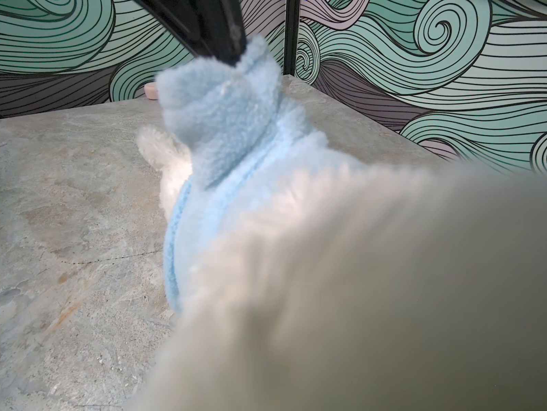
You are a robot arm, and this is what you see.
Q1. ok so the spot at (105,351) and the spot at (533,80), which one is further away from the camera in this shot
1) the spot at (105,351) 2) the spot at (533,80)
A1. 2

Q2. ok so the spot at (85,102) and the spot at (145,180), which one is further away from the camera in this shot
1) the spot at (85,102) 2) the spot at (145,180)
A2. 1

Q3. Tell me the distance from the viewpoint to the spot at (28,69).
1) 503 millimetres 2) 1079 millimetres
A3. 1

